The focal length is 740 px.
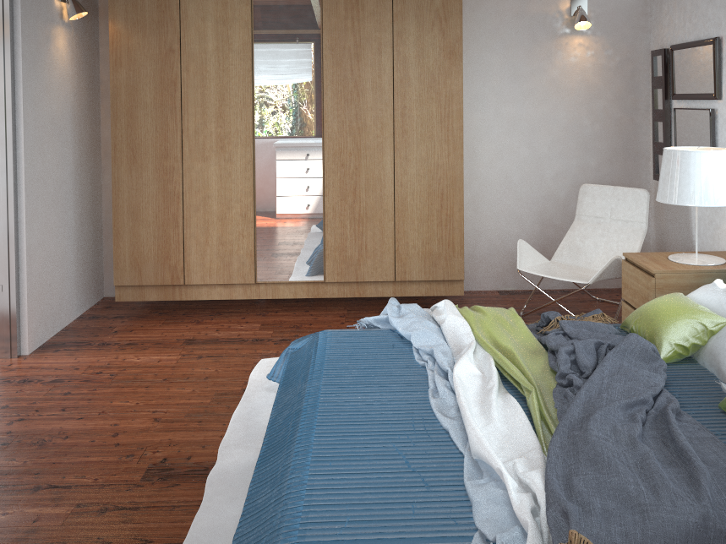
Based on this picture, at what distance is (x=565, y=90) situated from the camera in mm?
5066

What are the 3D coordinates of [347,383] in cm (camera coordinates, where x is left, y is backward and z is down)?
(6, -294, 41)

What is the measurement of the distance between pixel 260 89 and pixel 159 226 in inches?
42.0

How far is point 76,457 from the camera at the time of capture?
3.09 metres

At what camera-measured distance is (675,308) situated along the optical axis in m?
3.14

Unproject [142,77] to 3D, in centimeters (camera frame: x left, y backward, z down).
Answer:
(137, -447, -119)

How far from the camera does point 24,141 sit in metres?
4.00

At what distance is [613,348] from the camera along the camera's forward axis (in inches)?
104

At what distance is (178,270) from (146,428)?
158 cm

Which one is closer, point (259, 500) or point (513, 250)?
point (259, 500)

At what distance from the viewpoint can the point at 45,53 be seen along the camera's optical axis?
4158 mm

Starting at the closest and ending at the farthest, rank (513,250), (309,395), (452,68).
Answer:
(309,395), (452,68), (513,250)

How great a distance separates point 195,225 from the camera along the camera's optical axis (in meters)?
4.68

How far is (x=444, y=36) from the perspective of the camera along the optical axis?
4408 mm

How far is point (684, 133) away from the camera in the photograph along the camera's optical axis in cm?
450

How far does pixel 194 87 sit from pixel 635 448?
338 cm

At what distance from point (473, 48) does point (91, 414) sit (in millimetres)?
3297

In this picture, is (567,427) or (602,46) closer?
(567,427)

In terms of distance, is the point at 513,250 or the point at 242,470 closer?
the point at 242,470

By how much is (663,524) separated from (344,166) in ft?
10.3

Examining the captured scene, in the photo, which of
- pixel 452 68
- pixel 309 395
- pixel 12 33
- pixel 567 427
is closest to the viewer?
pixel 567 427

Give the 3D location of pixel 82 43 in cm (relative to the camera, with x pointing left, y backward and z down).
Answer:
(184, -469, -148)

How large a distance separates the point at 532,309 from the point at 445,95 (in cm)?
151
